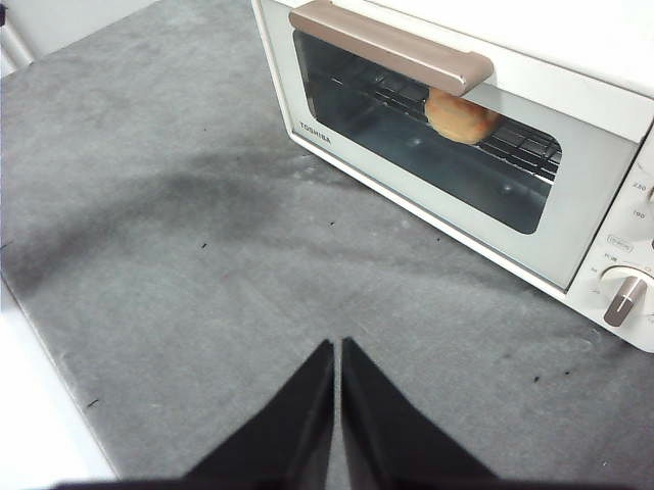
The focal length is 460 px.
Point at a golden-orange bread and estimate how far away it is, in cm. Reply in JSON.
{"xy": [457, 117], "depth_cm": 32.5}
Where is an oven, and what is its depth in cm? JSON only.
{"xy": [564, 211], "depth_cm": 27.7}
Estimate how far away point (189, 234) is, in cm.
45.1
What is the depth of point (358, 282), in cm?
39.4
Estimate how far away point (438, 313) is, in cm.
36.6
